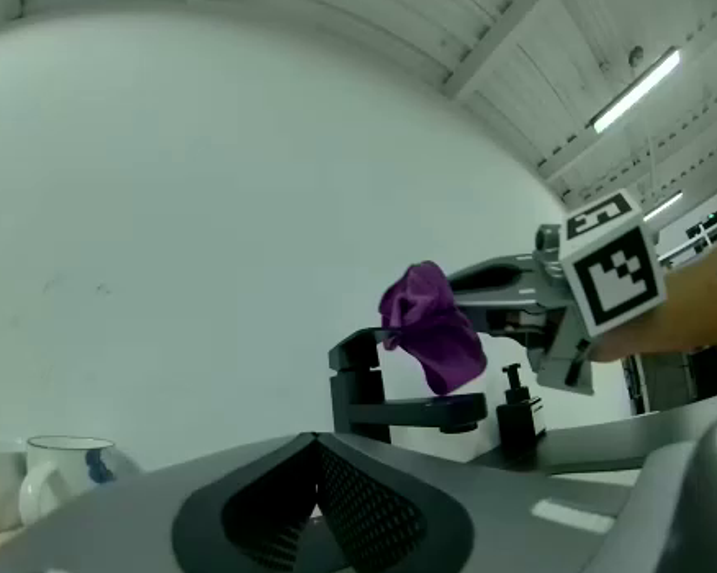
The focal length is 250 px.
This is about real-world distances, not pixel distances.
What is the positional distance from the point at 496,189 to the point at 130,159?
41.39 inches

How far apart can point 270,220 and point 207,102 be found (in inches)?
13.38

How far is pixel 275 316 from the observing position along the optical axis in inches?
11.51

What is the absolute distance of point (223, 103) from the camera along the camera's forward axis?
1.357 feet

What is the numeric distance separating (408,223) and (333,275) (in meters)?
0.224

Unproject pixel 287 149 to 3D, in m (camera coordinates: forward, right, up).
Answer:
(0.431, -0.126, 0.263)

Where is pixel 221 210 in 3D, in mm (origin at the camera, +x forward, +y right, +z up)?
(315, -190, 114)

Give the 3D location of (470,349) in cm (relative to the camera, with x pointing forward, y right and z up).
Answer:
(20.1, 9.6, -5.1)

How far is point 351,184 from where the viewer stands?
46.8 cm

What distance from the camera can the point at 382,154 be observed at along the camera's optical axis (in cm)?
57.2

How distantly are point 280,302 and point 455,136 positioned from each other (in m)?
0.981

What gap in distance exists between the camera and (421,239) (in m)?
0.496

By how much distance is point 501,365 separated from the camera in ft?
1.570

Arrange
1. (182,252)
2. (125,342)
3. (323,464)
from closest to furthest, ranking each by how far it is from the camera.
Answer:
1. (323,464)
2. (125,342)
3. (182,252)

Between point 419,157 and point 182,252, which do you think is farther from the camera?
point 419,157

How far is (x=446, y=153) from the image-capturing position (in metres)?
0.764

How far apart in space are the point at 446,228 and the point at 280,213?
0.373 metres

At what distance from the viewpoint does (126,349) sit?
0.621 feet

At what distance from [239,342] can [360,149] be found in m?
0.494

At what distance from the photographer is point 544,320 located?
0.167 meters

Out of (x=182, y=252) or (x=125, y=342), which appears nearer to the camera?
(x=125, y=342)

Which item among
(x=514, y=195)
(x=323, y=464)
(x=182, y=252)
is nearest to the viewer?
(x=323, y=464)

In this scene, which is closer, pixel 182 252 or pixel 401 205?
pixel 182 252
